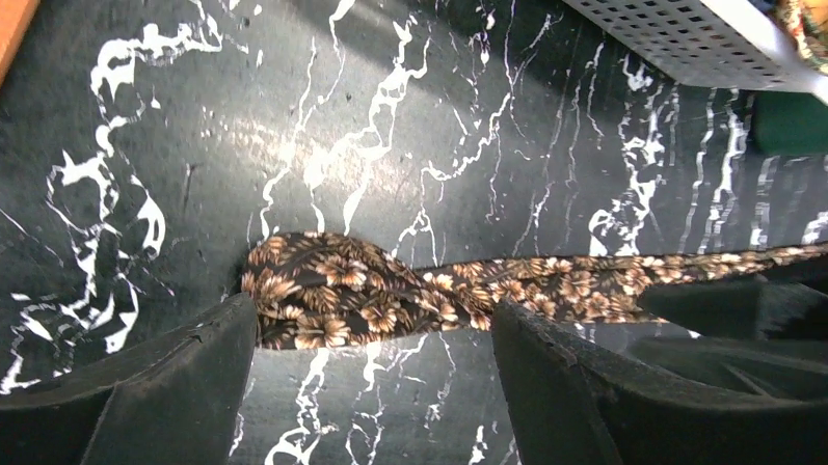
What side-to-side motion aligns the claw with the basket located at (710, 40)? No need to be exact.
Right: 196 mm
Still short of the basket after the jaws advance 130 mm straight ahead?
Yep
